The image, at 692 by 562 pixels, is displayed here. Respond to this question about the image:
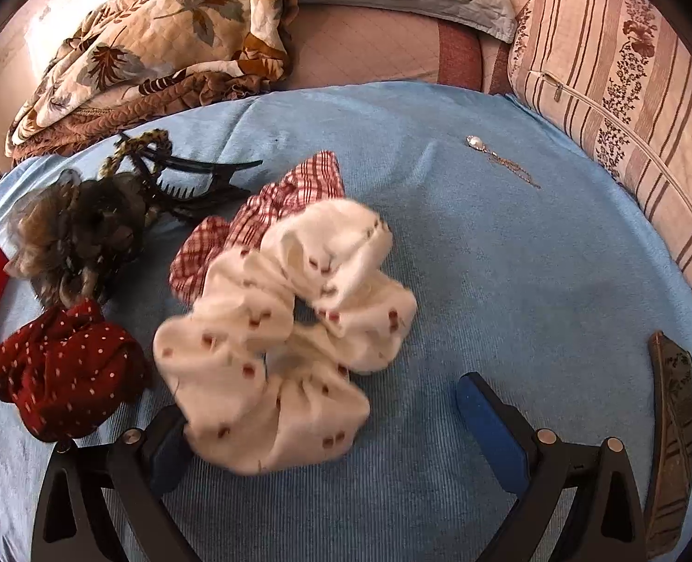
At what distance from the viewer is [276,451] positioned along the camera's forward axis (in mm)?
71

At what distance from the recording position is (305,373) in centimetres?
8.6

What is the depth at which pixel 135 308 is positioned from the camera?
0.417ft

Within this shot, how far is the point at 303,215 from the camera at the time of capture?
86mm

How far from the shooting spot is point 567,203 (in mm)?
193

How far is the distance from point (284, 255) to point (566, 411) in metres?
0.141

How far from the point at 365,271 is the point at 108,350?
0.102 meters

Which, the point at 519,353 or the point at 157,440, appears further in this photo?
the point at 519,353

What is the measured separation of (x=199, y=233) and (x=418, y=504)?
0.145m

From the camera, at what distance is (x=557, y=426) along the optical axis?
0.090 m

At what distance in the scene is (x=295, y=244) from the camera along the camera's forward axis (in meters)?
0.086

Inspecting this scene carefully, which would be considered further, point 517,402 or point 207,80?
point 207,80

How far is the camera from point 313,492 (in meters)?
0.081

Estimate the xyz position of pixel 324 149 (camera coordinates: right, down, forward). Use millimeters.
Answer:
(-17, -109, 218)

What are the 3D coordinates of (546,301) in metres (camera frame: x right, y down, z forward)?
(0.113, 0.010, 0.131)

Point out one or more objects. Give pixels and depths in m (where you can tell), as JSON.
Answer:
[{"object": "red-checked scrunchie", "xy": [269, 209], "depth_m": 0.117}, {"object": "dotted red scrunchie", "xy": [65, 367]}, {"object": "striped pillow", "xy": [621, 75]}, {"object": "white cherry-print scrunchie", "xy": [288, 339], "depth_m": 0.088}, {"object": "brown patterned barrette", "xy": [672, 436]}, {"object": "chain", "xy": [478, 145]}]

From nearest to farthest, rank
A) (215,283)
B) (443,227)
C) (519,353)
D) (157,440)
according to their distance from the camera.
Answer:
(157,440) < (215,283) < (519,353) < (443,227)

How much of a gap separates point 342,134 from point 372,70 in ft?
0.838
